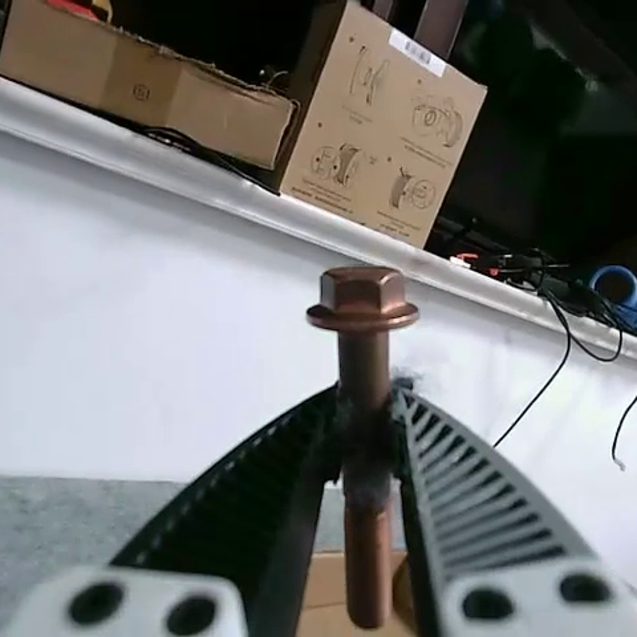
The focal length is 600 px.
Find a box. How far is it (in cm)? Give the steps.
Position in the image: (65, 53)
Edge pixels: (129, 118), (156, 46)
Size in pixels = √((156 - 129)² + (118 - 46)²) = 77 px
Physical size ≈ 5.0 cm
Depth = focal length · physical size / size in pixels = 600 · 5.0 / 77 = 39.0 cm
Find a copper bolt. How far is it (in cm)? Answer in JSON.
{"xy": [362, 299], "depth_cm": 10.8}
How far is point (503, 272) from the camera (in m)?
0.724
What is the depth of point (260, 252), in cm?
51.9
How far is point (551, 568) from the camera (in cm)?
7.3
